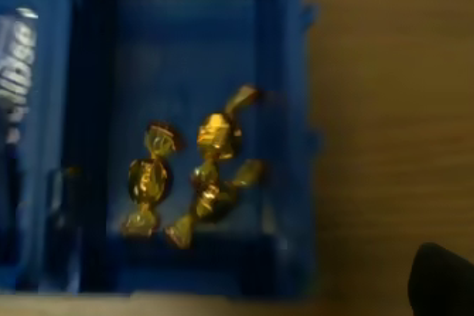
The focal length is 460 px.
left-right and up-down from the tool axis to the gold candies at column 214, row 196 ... 0.8 cm to the right, then 8.4 cm down.
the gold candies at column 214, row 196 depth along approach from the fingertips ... 11.6 cm.
